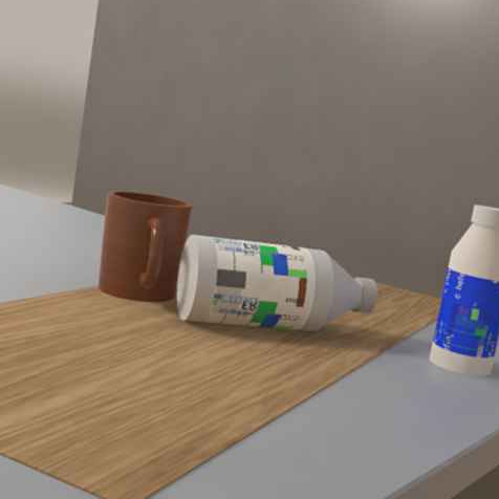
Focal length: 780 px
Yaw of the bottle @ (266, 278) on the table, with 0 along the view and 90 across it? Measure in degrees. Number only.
73
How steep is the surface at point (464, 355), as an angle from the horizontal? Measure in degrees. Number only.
89
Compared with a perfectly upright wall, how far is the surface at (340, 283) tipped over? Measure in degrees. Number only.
23
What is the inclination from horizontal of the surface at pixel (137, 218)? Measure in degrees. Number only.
89
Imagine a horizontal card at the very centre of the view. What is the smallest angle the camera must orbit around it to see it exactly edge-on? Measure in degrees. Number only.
9
